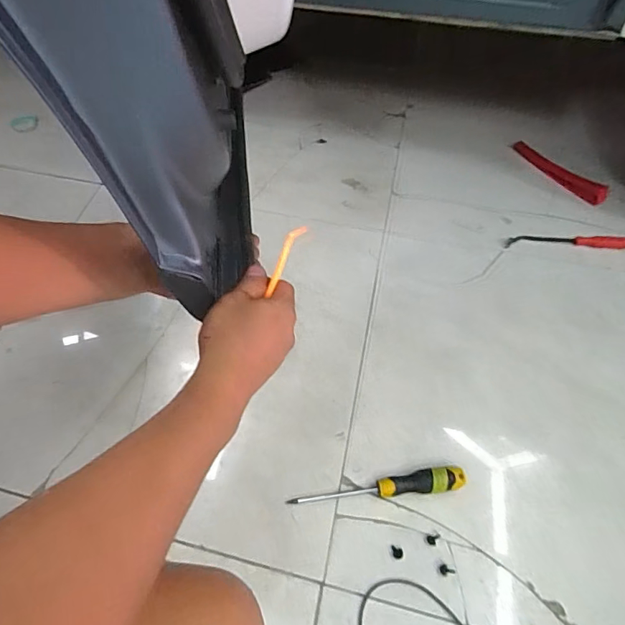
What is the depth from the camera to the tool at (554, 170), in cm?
100.7
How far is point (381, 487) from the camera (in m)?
0.61
